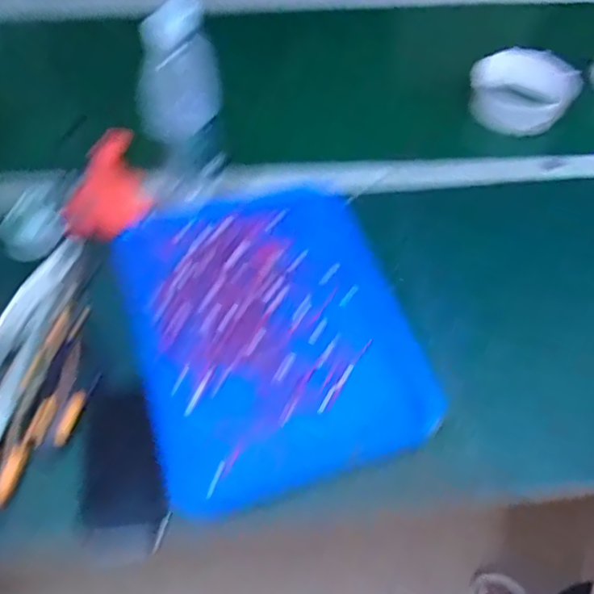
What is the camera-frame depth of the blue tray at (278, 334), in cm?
62.2
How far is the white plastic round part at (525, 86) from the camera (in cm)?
88.5
